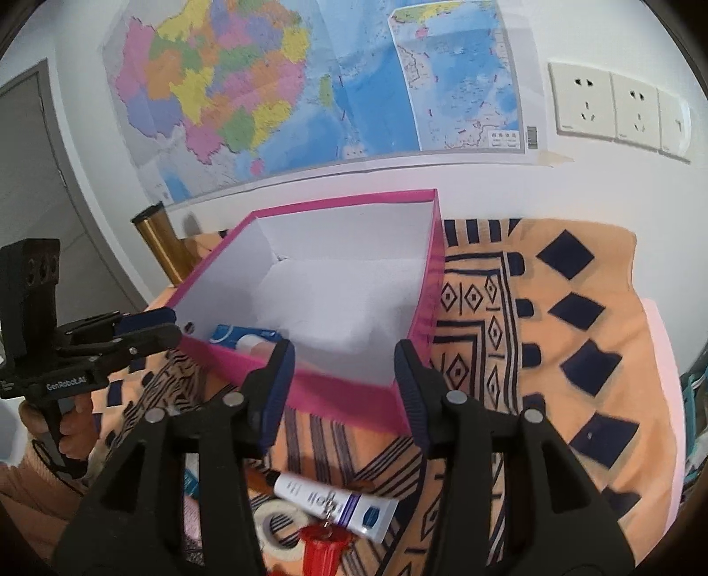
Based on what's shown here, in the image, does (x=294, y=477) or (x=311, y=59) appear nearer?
(x=294, y=477)

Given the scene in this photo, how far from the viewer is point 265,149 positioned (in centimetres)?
39.5

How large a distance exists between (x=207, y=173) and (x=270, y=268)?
25.3cm

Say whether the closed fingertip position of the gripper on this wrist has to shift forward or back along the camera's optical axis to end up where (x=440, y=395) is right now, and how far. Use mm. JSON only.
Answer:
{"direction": "back", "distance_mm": 53}

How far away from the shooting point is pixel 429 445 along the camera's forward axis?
0.06 metres

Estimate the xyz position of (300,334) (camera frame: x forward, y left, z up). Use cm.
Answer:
(33.3, 5.4, -7.0)

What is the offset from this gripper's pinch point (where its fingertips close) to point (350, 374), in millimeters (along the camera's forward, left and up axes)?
(142, -7, -63)

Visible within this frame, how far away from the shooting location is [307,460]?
0.21m

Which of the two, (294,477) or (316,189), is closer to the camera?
(294,477)

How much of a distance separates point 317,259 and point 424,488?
357 mm

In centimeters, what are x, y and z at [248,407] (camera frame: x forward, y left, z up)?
(7.1, 2.8, -3.8)

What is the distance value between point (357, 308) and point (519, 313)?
0.646 ft

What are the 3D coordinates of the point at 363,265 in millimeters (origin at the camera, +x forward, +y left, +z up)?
(394, -29, 18)

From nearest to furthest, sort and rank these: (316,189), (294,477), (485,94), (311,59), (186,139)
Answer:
(294,477)
(485,94)
(311,59)
(316,189)
(186,139)

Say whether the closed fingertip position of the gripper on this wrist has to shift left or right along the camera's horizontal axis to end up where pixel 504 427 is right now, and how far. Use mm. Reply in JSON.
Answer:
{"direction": "right", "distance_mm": 45}

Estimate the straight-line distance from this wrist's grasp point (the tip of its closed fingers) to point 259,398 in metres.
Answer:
0.06

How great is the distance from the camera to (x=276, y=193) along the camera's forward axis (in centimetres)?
44.8

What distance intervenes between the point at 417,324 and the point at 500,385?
0.413 feet

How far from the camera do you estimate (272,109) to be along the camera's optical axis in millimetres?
341

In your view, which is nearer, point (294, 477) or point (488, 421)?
point (488, 421)

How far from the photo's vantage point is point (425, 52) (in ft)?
0.71

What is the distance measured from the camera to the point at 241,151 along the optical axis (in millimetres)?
416

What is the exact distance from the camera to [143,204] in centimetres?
70.4

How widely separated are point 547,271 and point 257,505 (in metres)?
0.41

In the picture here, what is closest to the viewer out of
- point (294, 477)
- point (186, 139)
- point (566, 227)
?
point (294, 477)

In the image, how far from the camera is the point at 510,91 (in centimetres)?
20.4

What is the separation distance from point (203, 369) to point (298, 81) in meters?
0.42
